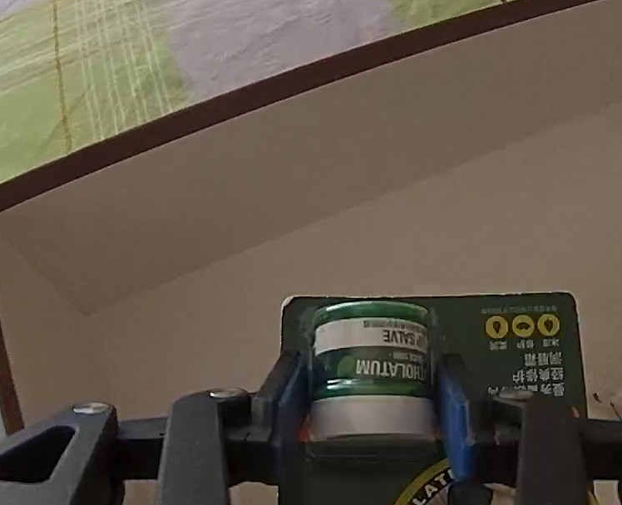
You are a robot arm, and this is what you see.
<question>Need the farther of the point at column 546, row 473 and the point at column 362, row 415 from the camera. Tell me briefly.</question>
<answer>The point at column 362, row 415, by depth.</answer>
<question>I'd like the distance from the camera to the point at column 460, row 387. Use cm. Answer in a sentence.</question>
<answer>Its depth is about 11.9cm.</answer>
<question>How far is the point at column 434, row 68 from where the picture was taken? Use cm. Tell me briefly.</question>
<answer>Depth: 24.0cm.</answer>
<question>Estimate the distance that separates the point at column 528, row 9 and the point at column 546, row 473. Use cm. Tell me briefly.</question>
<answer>~21.2cm</answer>
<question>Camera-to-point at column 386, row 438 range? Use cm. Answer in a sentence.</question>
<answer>I'd say 13.7cm.</answer>
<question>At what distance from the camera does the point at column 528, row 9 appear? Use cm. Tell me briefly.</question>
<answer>Estimated at 23.1cm.</answer>
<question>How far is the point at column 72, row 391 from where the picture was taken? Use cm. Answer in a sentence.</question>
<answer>Its depth is about 22.7cm.</answer>
